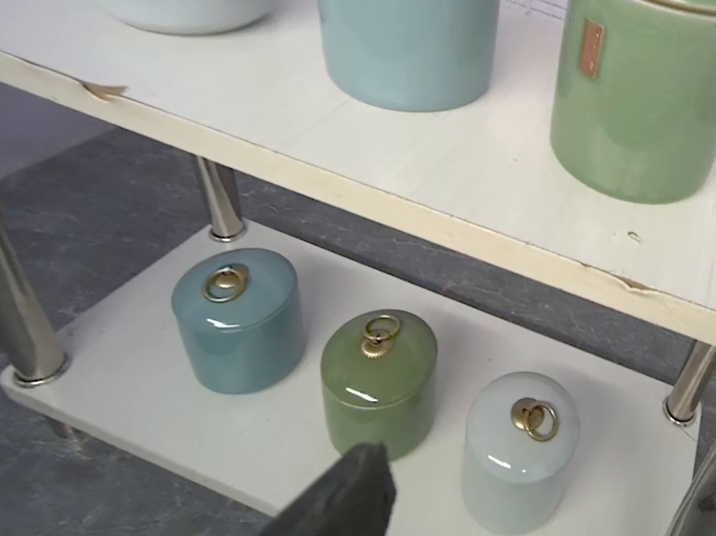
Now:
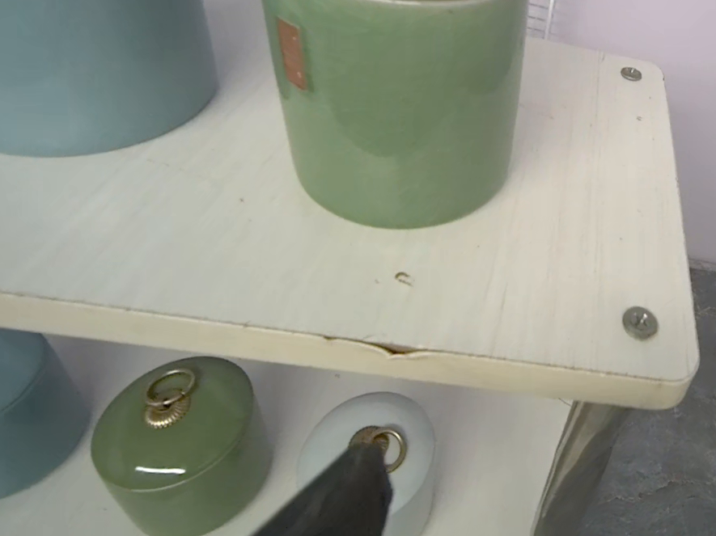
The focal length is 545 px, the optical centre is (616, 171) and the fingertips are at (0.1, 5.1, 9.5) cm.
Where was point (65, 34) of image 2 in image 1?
[428, 25]
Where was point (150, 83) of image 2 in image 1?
[458, 70]
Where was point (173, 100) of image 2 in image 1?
[468, 85]
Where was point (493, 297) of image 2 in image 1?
[703, 265]
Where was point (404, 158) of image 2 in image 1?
[645, 143]
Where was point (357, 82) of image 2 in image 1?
[636, 73]
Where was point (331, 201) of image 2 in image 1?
[578, 171]
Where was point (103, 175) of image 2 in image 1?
[424, 127]
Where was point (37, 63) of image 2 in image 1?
[406, 42]
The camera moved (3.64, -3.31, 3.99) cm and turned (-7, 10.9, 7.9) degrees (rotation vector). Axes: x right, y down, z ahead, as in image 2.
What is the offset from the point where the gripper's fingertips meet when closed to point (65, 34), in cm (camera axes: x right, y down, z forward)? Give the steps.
Same point in image 1: (428, 25)
Lens distortion: small
Without the rotation = (428, 25) rotated by (7, -10.9, -7.9) degrees = (265, -28)
Parallax in x = 265 − 65 = 200 px
Pixels from centre = 265 − 616 = -351 px
Depth = (focal length × move right − pixels from centre × move ahead) / parallax = (545 × 3.64 − (-351) × 3.99) / 200 = (1983.8 − (-1400.49)) / 200 = 3384.29 / 200 = 16.9 cm
Right of the camera ≈ -17.2 cm
Down from the camera ≈ -4.0 cm
Offset = (right, down, depth) − fingertips = (-17.2, -4.0, 16.9) − (0.1, 5.1, 9.5) = (-17.3, -9.1, 7.4) cm
Would the fingertips close on that exact spot? no
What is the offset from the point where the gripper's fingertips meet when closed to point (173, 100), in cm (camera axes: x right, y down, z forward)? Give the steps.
Same point in image 1: (468, 85)
Lens distortion: small
Without the rotation = (468, 85) rotated by (7, -10.9, -7.9) degrees = (327, 37)
Parallax in x = 327 − 173 = 154 px
Pixels from centre = 327 − 616 = -289 px
Depth = (focal length × move right − pixels from centre × move ahead) / parallax = (545 × 3.64 − (-289) × 3.99) / 154 = (1983.8 − (-1153.11)) / 154 = 3136.91 / 154 = 20.4 cm
Right of the camera ≈ -16.7 cm
Down from the camera ≈ -2.5 cm
Offset = (right, down, depth) − fingertips = (-16.7, -2.5, 20.4) − (0.1, 5.1, 9.5) = (-16.8, -7.6, 10.9) cm
Would the fingertips close on that exact spot? no
